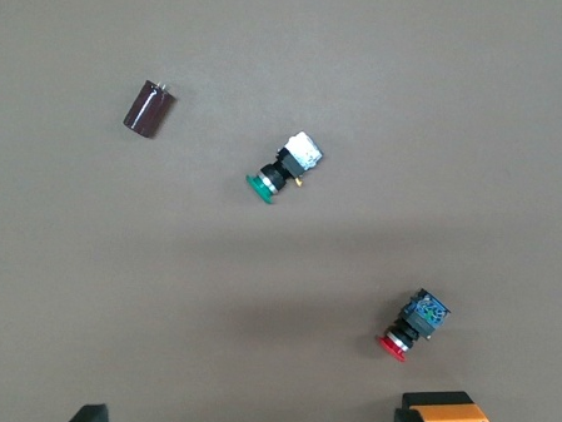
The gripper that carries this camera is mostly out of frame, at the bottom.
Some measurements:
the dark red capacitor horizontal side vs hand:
left
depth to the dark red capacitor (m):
0.487
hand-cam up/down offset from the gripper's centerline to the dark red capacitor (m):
up: 0.150
